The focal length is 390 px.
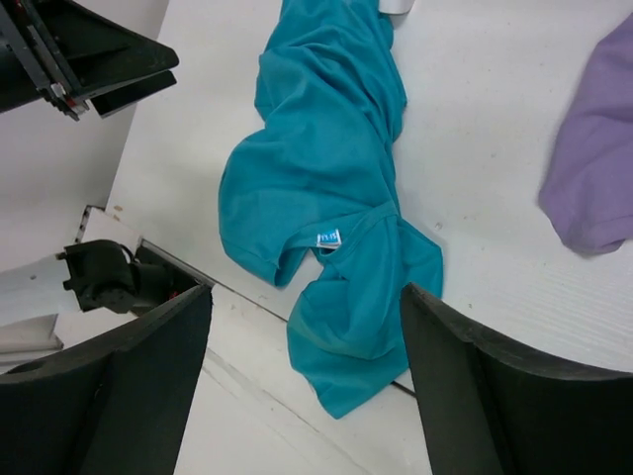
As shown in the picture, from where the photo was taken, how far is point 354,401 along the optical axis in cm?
39.7

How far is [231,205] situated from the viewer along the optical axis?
514 millimetres

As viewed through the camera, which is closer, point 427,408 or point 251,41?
point 427,408

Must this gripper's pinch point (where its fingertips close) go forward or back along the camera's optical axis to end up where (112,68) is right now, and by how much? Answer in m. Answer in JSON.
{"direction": "forward", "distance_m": 0.139}

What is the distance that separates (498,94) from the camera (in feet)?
1.219

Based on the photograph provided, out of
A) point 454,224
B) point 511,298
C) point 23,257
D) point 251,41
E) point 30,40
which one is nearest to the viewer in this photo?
point 30,40

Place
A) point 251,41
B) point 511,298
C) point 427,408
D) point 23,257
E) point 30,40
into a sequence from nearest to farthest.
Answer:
point 427,408 < point 30,40 < point 511,298 < point 251,41 < point 23,257

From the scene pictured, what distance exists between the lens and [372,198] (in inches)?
15.83

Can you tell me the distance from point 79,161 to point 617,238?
847 millimetres

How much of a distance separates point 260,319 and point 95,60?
0.329 meters

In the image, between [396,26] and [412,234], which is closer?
[412,234]

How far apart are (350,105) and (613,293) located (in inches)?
11.24

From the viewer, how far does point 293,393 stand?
45.6 centimetres

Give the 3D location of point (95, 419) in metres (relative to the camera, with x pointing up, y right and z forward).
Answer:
(-0.033, -0.042, 0.072)

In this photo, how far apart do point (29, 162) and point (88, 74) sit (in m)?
0.538

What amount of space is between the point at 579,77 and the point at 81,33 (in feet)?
1.312

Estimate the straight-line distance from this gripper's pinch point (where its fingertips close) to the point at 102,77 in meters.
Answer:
0.248

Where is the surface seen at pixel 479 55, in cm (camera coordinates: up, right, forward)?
(18.4, 16.1, 38.7)

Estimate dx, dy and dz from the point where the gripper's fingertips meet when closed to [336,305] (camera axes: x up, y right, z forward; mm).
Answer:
(-48, 24, 258)

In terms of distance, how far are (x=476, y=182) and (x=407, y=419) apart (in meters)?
0.238

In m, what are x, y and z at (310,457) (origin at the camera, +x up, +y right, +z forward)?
(-0.243, -0.009, 0.434)

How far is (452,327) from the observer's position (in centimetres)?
9.7

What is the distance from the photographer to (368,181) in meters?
0.398

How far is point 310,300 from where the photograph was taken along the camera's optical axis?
41.0 cm

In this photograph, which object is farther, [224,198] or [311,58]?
[224,198]

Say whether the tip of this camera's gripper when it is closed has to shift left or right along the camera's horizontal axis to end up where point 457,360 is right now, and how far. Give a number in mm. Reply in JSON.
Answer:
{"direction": "right", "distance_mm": 36}

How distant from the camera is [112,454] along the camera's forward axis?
3.08 inches
